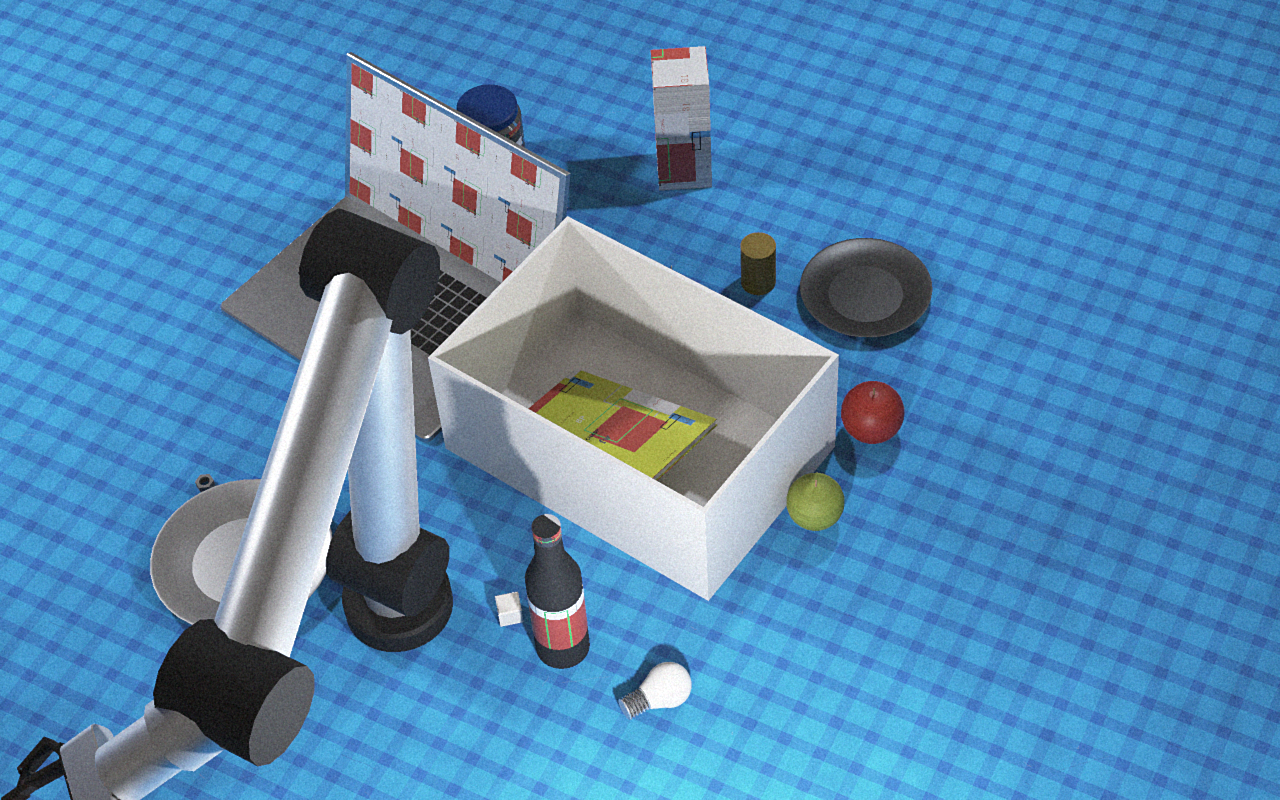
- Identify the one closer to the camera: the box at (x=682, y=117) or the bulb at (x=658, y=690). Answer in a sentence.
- Of the box at (x=682, y=117) and the bulb at (x=658, y=690), nearest the camera position is the bulb.
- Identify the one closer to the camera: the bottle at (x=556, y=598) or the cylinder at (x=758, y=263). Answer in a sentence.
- Of the bottle at (x=556, y=598) and the cylinder at (x=758, y=263), nearest the camera position is the bottle.
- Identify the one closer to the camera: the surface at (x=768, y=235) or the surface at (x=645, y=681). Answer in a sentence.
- Of the surface at (x=768, y=235) and the surface at (x=645, y=681), nearest the camera position is the surface at (x=645, y=681).
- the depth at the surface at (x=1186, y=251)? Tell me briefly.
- Measured from the camera, the surface at (x=1186, y=251) is 2.70m away.
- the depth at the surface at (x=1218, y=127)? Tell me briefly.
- The surface at (x=1218, y=127) appears at a camera distance of 2.83m.
